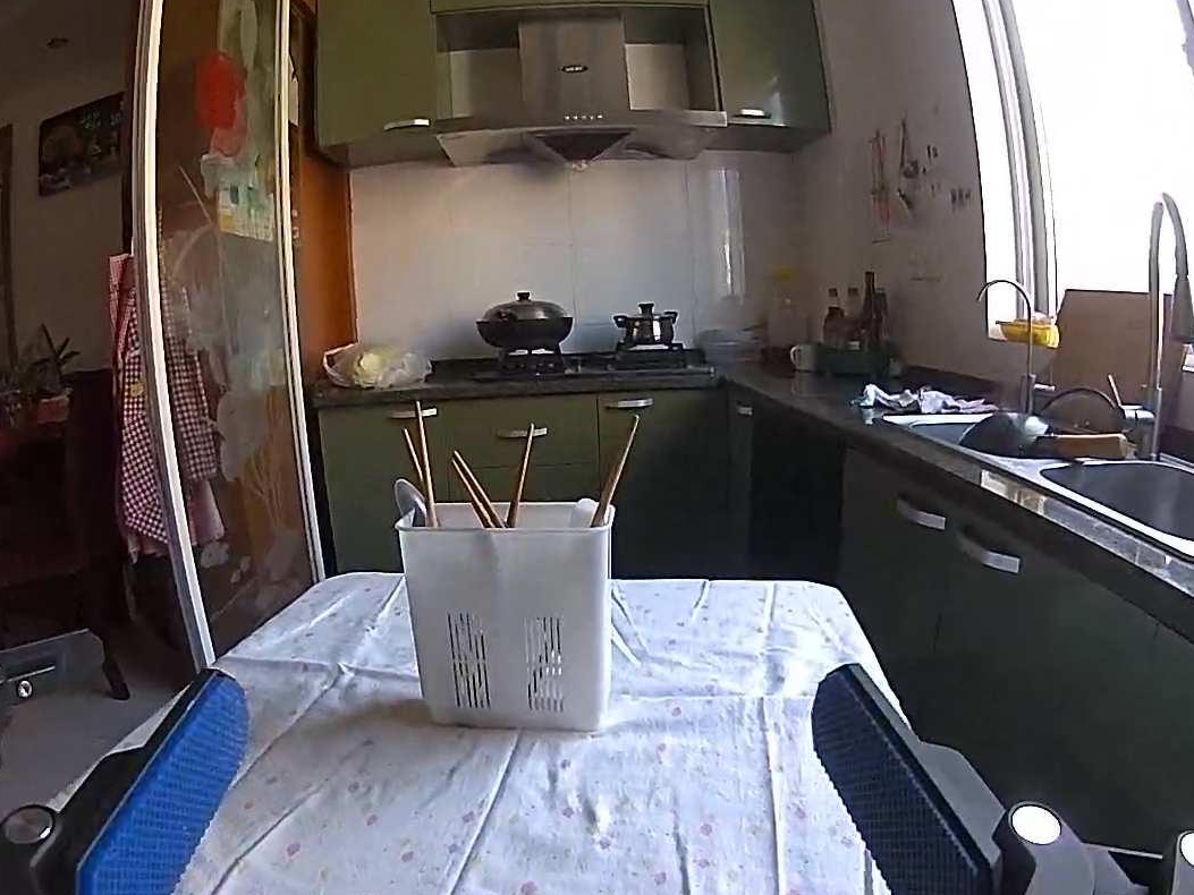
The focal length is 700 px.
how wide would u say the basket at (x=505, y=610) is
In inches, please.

5.4 inches.

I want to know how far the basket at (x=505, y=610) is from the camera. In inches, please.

18.3 inches.

